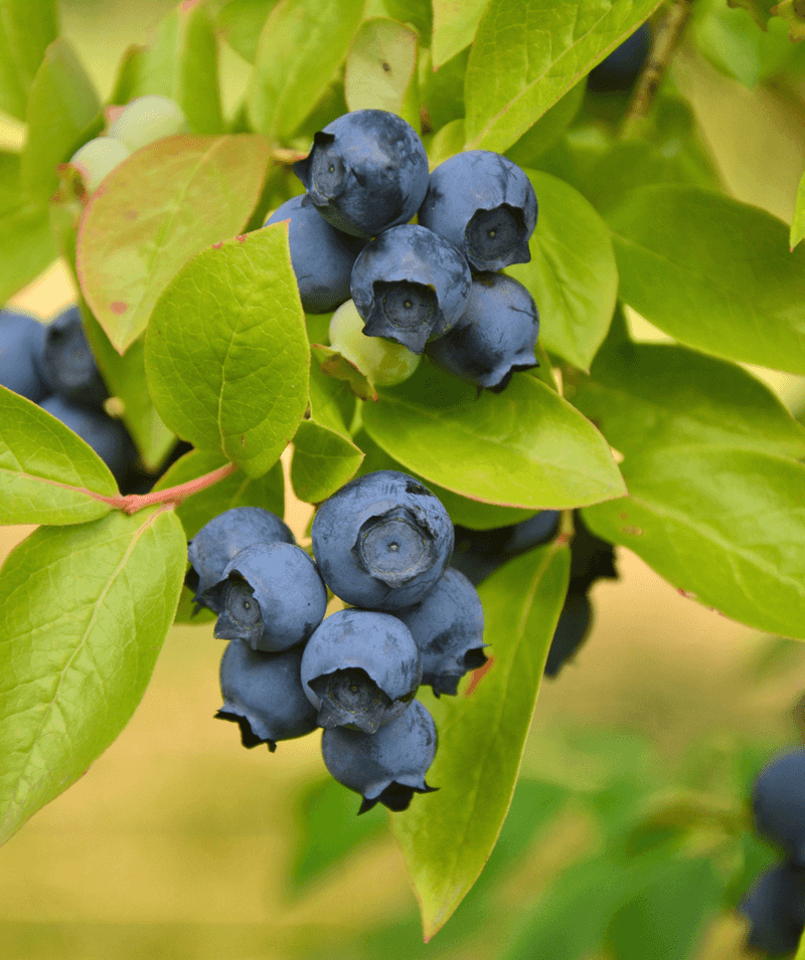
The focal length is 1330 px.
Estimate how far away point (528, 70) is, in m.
0.156
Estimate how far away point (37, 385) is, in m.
0.204
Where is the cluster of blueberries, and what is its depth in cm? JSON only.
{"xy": [350, 642], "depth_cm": 13.9}
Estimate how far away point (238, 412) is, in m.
0.150
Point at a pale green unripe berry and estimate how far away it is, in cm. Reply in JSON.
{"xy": [369, 349], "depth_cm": 14.8}
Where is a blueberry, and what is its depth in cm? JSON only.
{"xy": [382, 541], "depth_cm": 13.9}
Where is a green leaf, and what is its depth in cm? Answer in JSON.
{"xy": [483, 739], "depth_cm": 17.7}
